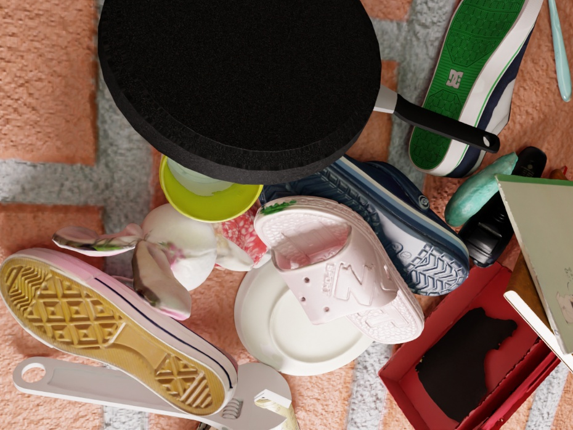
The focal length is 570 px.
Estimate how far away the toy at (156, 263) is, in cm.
51.4
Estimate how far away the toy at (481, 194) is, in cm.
60.8
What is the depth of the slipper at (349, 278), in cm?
54.8
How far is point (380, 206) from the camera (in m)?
0.53
